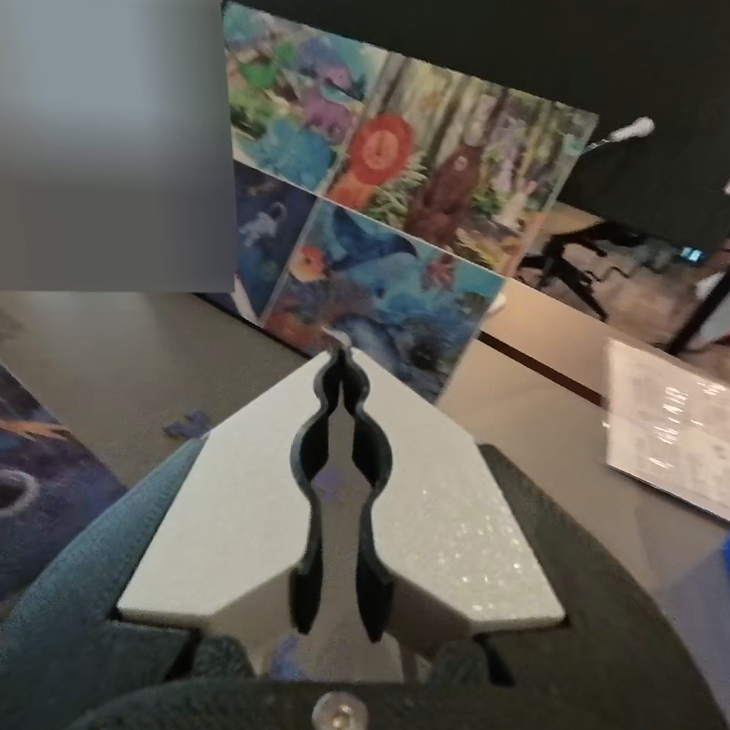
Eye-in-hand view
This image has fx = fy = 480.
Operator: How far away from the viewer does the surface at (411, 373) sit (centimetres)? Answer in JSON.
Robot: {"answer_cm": 33.3}
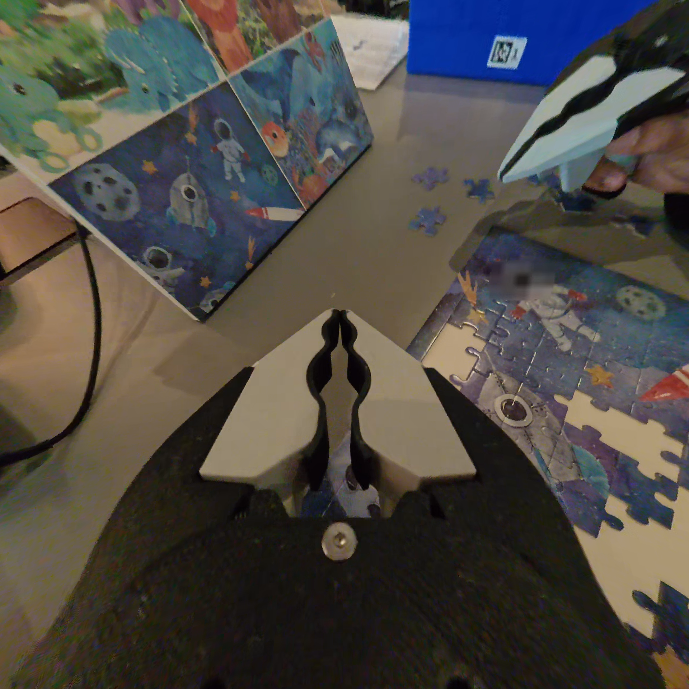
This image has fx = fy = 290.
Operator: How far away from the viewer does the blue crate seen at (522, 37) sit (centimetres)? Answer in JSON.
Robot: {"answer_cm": 37.1}
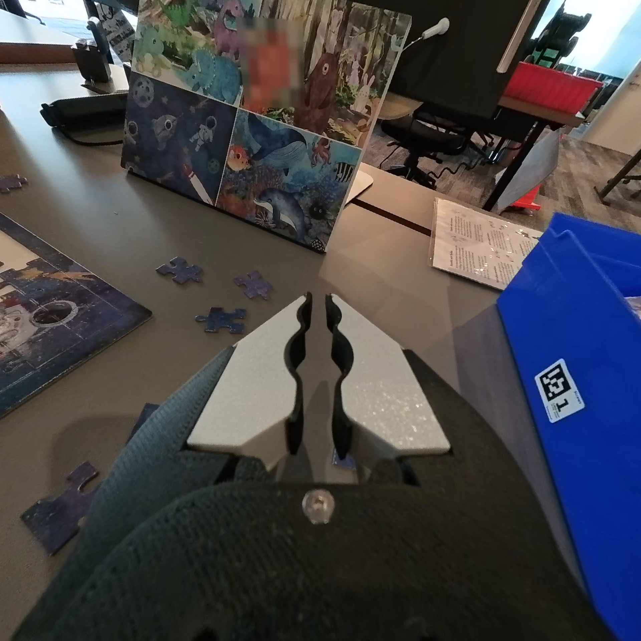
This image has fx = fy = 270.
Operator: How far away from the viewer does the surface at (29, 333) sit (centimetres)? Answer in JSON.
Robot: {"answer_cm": 19.0}
